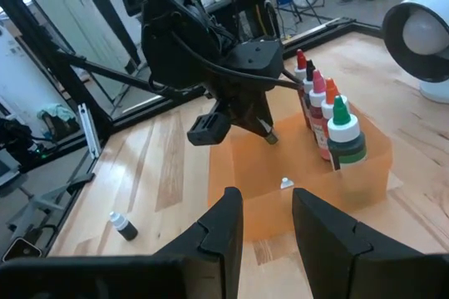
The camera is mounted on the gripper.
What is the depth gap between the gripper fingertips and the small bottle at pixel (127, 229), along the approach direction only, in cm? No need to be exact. 21
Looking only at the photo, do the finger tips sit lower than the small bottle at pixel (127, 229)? no
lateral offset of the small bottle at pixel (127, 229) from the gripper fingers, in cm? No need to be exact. 17 to the left
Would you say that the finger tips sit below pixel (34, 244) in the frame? no
